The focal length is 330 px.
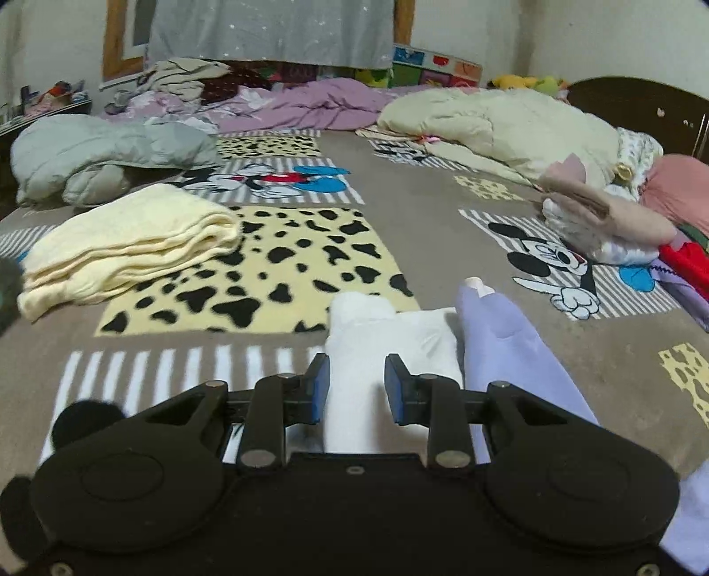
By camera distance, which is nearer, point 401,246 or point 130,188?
point 401,246

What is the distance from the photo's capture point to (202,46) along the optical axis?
100.3cm

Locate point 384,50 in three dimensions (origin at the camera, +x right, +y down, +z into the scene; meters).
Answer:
(0.127, -1.075, 1.236)

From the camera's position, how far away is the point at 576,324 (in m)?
0.303

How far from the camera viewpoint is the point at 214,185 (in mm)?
519

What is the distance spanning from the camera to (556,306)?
0.326m

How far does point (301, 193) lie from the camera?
502 mm

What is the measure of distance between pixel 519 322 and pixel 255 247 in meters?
0.276

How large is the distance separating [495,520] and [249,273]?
0.300m

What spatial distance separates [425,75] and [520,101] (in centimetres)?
74.9

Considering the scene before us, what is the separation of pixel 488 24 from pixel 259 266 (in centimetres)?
185.3

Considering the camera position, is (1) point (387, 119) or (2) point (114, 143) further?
(1) point (387, 119)

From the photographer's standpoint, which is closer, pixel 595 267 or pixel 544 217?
pixel 595 267

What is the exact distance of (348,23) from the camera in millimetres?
1107

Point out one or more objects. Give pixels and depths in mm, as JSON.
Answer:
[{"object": "folded towel", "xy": [128, 247], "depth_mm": 266}, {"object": "lilac garment", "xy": [509, 336], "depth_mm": 243}, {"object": "taupe bedspread", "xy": [421, 185], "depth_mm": 606}]

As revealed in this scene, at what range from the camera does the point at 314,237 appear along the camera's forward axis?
0.384 m

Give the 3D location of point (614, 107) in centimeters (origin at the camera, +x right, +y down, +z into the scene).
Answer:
(103.1, -71.1, 86.9)

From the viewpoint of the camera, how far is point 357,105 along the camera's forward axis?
42.29 inches
